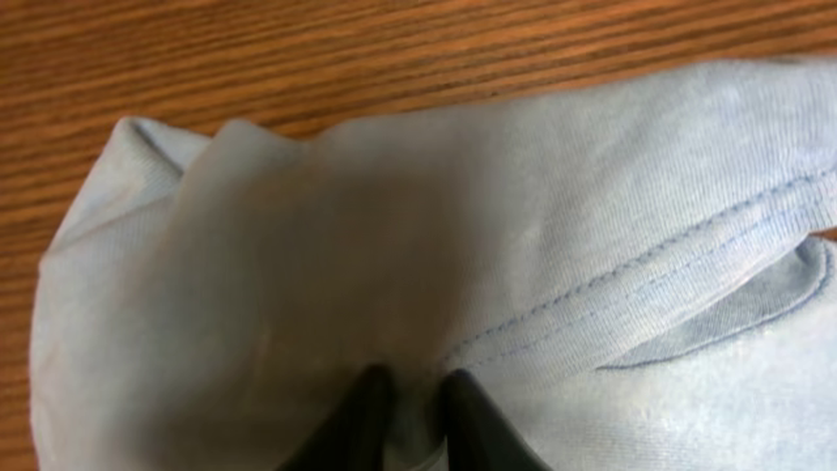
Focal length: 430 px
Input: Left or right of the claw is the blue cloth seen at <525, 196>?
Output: From what I can see, right.
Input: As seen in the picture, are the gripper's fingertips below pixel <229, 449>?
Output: No.
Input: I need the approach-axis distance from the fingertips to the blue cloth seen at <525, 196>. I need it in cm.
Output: Close to 1.5 centimeters.
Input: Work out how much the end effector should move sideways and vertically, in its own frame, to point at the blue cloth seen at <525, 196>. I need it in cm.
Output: The gripper should go 2.3 centimeters right and 4.0 centimeters up.
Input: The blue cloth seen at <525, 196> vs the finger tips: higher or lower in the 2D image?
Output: The blue cloth seen at <525, 196> is higher in the 2D image.
